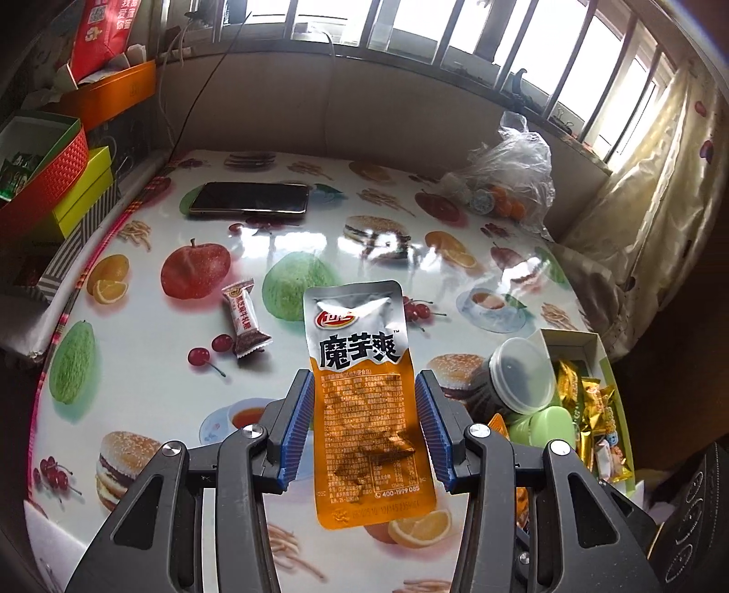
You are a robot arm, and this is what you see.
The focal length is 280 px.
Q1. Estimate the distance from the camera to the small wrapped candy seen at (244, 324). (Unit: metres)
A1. Approx. 0.220 metres.

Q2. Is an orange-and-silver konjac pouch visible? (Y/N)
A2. Y.

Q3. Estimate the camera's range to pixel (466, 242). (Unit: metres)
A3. Approx. 0.397 metres.

